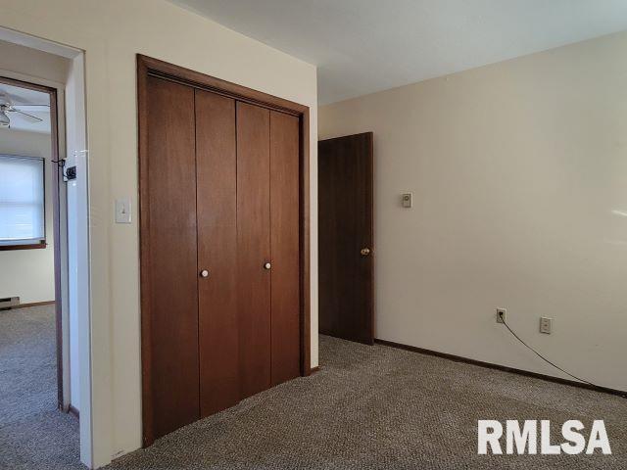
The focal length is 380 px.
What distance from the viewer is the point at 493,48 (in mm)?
2682

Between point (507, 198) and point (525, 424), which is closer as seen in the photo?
point (525, 424)

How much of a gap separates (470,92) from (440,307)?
1790 mm

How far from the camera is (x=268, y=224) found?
2.67 metres

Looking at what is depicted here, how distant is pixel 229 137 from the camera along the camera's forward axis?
2.39 m

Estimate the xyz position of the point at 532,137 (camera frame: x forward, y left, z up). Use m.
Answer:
(2.80, -1.60, 0.71)

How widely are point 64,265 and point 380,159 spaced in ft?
8.76

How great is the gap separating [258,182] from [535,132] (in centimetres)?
203

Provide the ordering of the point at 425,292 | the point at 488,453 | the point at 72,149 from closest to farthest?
the point at 488,453 → the point at 72,149 → the point at 425,292

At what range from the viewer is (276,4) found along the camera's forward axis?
2080 millimetres

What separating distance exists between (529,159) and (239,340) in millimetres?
2435

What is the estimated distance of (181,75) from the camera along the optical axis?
2.08m

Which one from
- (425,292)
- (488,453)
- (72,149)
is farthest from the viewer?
(425,292)

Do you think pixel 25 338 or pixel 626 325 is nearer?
pixel 626 325

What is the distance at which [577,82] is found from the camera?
2.62 meters

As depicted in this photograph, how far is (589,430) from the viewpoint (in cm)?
213

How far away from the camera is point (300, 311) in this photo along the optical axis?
9.54ft

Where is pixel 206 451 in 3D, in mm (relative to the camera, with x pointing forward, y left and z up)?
(1935, 541, -1094)

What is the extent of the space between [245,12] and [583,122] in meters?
2.31

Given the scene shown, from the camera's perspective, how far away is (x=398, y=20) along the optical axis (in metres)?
2.27

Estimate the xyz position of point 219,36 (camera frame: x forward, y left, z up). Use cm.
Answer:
(229, 56, 118)

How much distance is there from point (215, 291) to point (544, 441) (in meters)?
1.99

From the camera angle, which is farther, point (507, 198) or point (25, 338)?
point (25, 338)
